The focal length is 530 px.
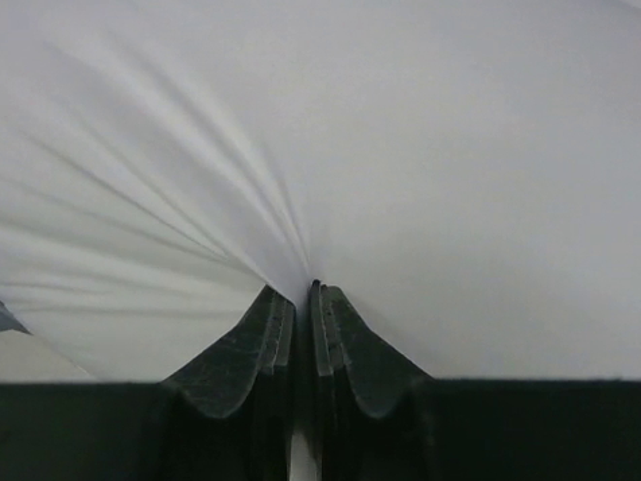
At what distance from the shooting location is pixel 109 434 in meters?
0.031

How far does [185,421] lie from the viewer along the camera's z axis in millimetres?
36

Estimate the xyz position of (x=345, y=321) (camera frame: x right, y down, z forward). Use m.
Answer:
(0.005, 0.016, 0.108)

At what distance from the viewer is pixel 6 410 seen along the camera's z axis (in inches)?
1.26

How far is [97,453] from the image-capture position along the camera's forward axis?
0.100 feet

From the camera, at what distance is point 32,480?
0.097 feet

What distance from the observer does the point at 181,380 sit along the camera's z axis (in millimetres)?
79

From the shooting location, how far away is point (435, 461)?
1.22 inches

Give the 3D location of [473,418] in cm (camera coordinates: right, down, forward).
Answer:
(0.9, 1.1, 3.2)

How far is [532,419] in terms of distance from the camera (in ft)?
0.106

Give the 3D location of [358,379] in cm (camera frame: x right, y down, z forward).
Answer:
(0.6, 2.1, 8.0)

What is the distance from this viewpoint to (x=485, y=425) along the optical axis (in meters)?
0.032
